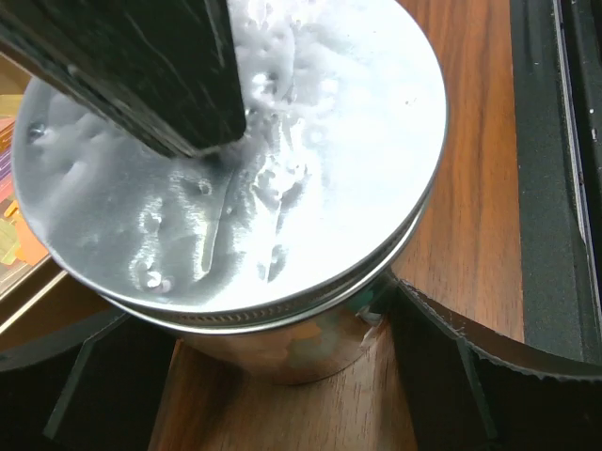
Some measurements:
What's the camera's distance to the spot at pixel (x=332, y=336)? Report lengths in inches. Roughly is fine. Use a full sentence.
The depth of the spot at pixel (x=332, y=336) is 4in.
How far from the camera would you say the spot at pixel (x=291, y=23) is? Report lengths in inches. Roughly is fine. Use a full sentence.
The z-distance from the camera to the spot at pixel (x=291, y=23) is 3in.
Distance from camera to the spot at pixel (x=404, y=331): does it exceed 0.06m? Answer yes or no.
Yes.
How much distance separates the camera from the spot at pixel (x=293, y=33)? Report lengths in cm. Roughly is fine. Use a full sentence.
The distance between the lens and the spot at pixel (x=293, y=33) is 8cm.
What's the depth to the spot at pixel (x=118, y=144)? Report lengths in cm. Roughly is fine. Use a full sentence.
The spot at pixel (x=118, y=144) appears at a camera distance of 7cm.
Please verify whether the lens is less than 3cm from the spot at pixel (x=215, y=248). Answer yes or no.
No.
